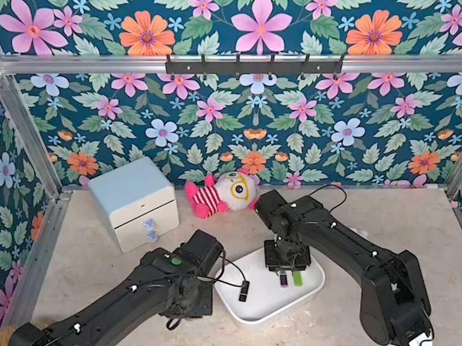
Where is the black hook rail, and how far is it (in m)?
(269, 66), 0.942 m
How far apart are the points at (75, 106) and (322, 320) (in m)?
0.80
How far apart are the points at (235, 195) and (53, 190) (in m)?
0.56
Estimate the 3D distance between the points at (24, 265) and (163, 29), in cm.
70.3
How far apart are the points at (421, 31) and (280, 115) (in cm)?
36.7
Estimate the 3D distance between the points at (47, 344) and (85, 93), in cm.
74.1
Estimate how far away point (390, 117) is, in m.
1.09
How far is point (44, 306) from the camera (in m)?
0.99
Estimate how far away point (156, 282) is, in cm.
58.4
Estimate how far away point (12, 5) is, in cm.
86.5
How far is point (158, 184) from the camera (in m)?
1.02
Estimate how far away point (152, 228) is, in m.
1.05
